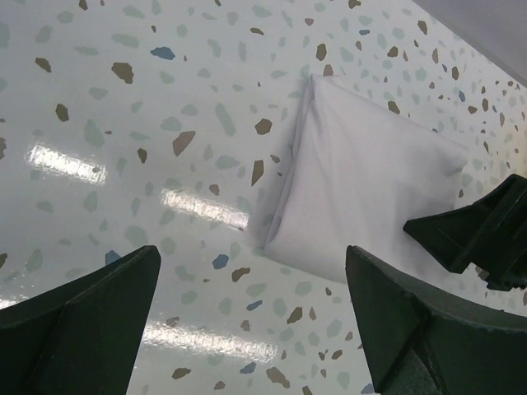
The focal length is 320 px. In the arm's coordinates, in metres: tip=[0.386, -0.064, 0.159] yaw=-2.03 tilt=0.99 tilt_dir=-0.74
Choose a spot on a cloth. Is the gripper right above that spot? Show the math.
Cloth: at (370, 170)
Where the gripper would land: (194, 241)
Error right in the image: about 0.193 m
Error up in the image: about 0.077 m
Image right, in the arm's axes = (cos(yaw), sin(yaw)) = (cos(-2.03), sin(-2.03)) = (-0.443, -0.896)
Image up, in the arm's axes = (-sin(yaw), cos(yaw)) = (0.896, -0.443)
Move = error right * image right + error up * image up = 0.193 * (-0.443, -0.896) + 0.077 * (0.896, -0.443) = (-0.017, -0.207) m
New position = tip + move = (0.386, -0.064) + (-0.017, -0.207) = (0.369, -0.271) m
Length of the move = sqrt((-0.017)^2 + (-0.207)^2) = 0.208 m
Lined up (within 0.02 m)? 0.208 >= 0.02, so no
